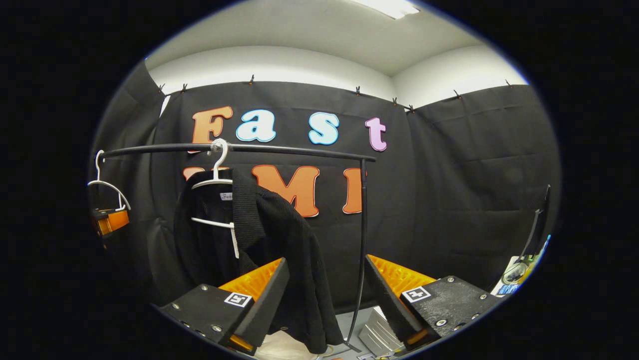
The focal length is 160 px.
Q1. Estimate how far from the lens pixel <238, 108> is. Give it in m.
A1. 0.834 m.

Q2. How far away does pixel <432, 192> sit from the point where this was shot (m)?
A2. It's roughly 1.057 m from the lens.

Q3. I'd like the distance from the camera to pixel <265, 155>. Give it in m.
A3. Looks like 0.877 m.

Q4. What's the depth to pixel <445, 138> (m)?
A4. The camera is 0.936 m from pixel <445, 138>.

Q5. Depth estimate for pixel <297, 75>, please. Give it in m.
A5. That's 1.061 m.

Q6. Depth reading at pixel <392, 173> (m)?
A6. Pixel <392, 173> sits about 1.135 m away.

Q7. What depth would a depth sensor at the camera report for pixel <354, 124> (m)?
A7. The depth is 1.054 m.

